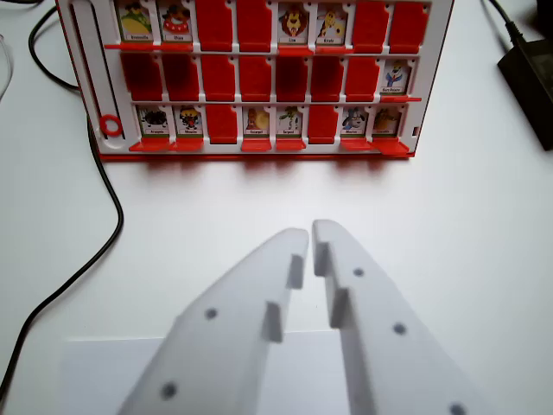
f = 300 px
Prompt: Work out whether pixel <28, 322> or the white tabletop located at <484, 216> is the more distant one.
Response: I think the white tabletop located at <484, 216>.

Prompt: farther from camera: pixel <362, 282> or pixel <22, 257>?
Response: Pixel <22, 257>, it's more distant.

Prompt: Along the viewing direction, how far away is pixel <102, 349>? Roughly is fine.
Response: Depth: 24 cm.

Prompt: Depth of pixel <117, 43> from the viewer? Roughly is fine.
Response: Looks like 24 cm.

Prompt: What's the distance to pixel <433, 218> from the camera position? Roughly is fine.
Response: Looks like 30 cm.

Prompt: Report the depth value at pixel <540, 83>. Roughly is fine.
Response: It's 31 cm away.

